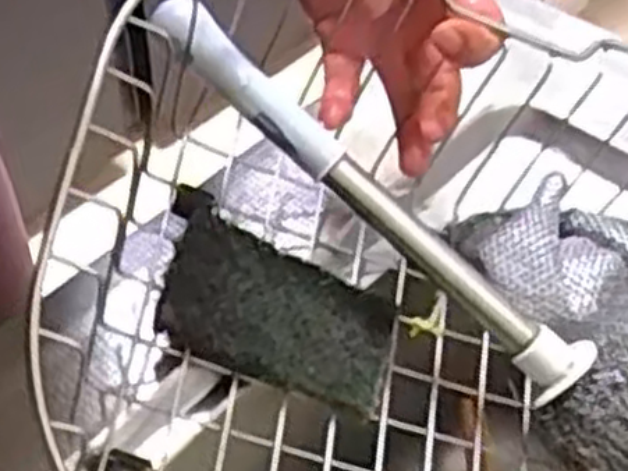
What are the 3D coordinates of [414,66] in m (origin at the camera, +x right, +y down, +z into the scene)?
(0.045, -0.075, 0.483)

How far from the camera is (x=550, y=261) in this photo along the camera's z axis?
19.10 inches

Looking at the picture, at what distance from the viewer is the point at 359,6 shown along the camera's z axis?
0.450 meters

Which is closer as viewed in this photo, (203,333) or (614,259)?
(203,333)

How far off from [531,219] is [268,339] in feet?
0.454

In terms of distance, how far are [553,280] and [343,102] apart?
123 millimetres

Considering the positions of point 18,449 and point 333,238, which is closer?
point 18,449

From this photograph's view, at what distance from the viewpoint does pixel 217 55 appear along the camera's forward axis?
440 millimetres

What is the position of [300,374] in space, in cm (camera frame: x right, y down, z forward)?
(-0.6, 5.7, 44.3)

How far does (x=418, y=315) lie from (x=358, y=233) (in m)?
0.047

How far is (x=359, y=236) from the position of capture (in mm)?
493

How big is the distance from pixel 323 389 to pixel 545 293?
111mm

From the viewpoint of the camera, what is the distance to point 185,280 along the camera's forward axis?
43.3cm

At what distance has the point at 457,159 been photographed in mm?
572

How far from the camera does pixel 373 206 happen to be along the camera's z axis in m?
0.443

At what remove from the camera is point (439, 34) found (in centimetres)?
44.6

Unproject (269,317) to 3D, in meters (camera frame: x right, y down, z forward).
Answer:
(-0.019, 0.034, 0.446)

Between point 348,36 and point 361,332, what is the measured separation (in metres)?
0.135

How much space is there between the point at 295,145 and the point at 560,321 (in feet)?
0.460

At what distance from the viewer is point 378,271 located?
1.650ft

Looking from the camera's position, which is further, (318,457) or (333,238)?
(333,238)
